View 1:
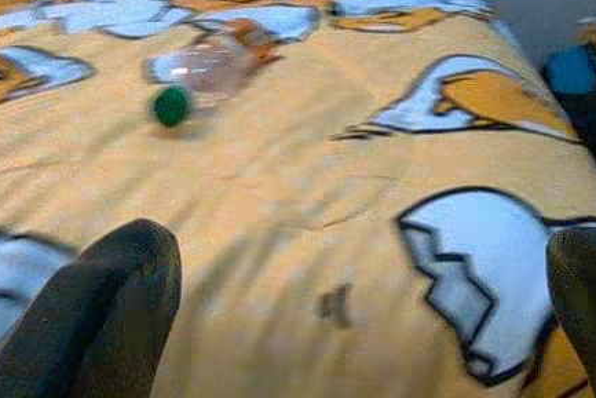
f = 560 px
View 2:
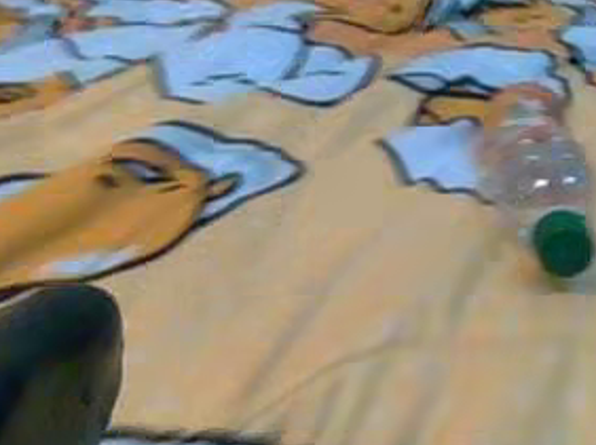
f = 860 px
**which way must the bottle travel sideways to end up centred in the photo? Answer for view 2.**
left

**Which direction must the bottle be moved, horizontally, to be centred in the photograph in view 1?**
right

